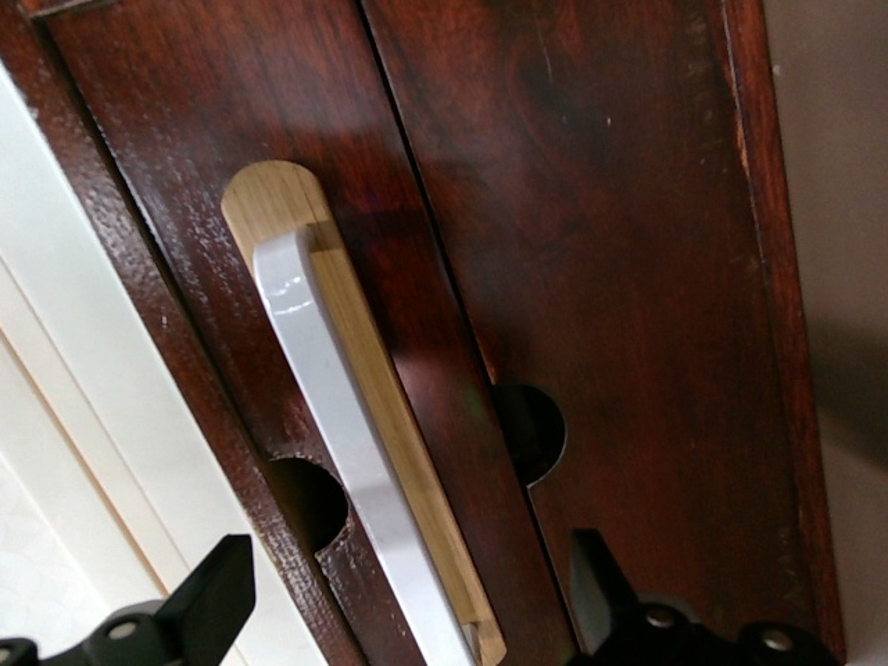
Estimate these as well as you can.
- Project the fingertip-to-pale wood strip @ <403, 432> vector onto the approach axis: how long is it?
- about 22 millimeters
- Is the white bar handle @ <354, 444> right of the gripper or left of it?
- left
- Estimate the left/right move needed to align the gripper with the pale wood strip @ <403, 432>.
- left: 3 millimeters
